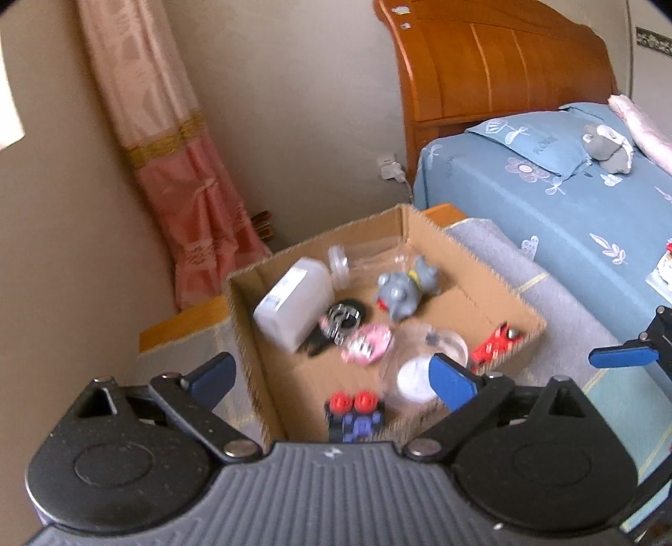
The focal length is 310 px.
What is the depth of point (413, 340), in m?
0.304
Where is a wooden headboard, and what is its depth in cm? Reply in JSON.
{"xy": [474, 61], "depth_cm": 88.1}
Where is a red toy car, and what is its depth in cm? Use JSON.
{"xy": [505, 336], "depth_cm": 24.2}
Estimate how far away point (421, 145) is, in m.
1.038
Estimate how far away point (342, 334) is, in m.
0.313
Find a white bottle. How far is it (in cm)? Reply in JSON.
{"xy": [302, 296], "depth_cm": 31.5}
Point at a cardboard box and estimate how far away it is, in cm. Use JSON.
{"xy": [290, 387], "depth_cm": 30.1}
